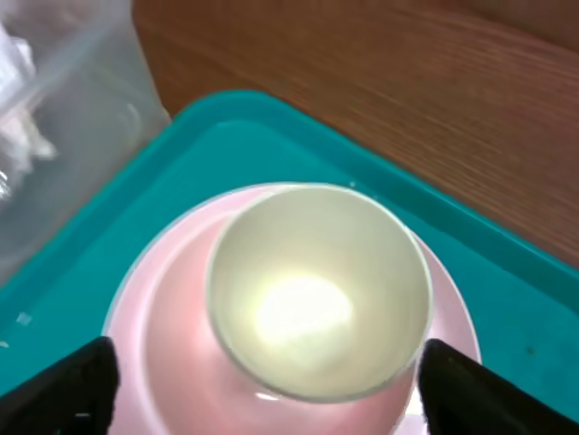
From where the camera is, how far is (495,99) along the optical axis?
284 mm

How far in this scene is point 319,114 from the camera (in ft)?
0.931

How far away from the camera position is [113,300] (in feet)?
0.733

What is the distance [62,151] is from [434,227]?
9.24 inches

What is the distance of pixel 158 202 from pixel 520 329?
222 millimetres

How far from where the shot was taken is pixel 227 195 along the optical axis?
22.9cm

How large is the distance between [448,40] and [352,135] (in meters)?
0.119

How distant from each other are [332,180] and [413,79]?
0.359 ft

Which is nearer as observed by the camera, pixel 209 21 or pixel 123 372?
pixel 123 372

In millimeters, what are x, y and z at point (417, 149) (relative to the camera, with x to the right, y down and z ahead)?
(86, -46, 268)

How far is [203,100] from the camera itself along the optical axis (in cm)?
26.8

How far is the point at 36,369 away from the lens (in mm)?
209

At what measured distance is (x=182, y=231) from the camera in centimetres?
22.2

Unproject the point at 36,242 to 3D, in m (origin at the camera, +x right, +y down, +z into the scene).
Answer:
(-0.163, 0.016, 0.241)

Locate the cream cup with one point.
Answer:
(320, 290)

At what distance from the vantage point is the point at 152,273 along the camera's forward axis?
8.39 inches

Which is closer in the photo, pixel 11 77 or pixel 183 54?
pixel 11 77
